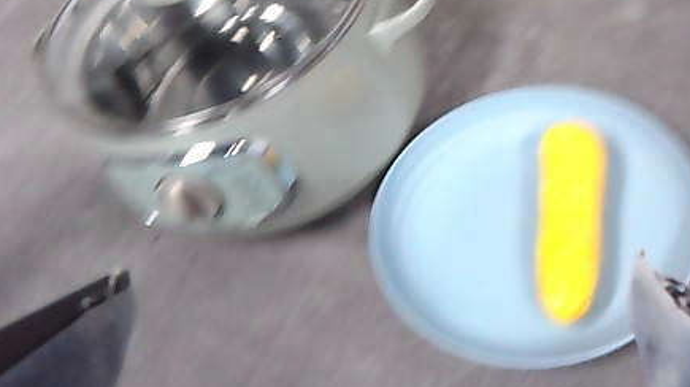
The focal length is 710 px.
how far left-right is the plate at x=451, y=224 relative to the hand
I need it in centimeters.
4 centimetres right.
Would the gripper still be short of the plate after advancing 61 centimetres in the direction it points? True or false?
False.
